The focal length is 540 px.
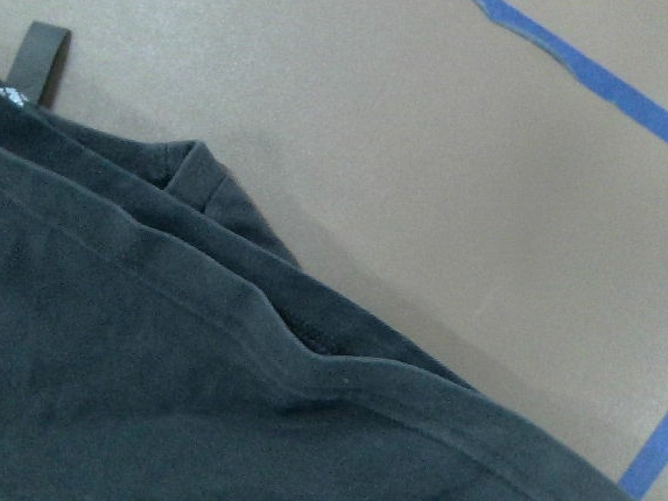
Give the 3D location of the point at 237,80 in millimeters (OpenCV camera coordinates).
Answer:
(-38, -67, 212)

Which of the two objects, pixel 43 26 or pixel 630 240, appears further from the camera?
pixel 43 26

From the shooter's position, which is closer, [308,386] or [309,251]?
[308,386]

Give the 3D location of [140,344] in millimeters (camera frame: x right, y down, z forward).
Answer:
(-71, 34, 199)

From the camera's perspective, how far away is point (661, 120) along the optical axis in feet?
0.655

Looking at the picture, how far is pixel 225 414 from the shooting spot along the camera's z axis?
0.192m

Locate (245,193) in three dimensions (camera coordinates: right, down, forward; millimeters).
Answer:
(-34, -22, 206)

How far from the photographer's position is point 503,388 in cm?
19.9

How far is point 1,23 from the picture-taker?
0.220 meters

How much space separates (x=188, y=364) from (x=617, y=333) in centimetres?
15.7

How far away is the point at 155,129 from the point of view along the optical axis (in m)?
0.213

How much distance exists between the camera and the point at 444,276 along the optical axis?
0.664 feet

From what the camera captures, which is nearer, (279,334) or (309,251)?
(279,334)

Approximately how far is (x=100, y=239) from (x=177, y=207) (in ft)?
0.100

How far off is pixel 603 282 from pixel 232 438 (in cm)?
14.5

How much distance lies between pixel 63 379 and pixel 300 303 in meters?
0.092

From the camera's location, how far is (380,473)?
0.181 meters

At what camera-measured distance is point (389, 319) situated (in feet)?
0.665

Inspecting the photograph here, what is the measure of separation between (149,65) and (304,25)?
64 millimetres

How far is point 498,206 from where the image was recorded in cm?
20.2

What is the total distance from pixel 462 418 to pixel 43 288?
159 mm
